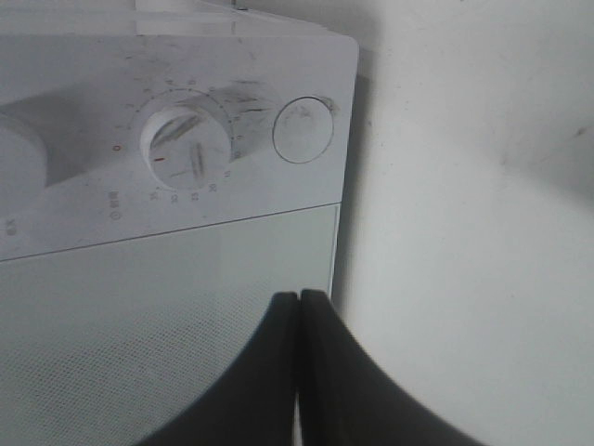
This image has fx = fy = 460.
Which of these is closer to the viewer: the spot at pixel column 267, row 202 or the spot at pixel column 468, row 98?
The spot at pixel column 468, row 98.
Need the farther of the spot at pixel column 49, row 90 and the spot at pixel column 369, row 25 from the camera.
The spot at pixel column 369, row 25.
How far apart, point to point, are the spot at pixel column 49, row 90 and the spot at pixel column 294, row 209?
13.1 cm.
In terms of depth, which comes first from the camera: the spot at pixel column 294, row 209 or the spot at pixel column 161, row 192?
The spot at pixel column 161, row 192.
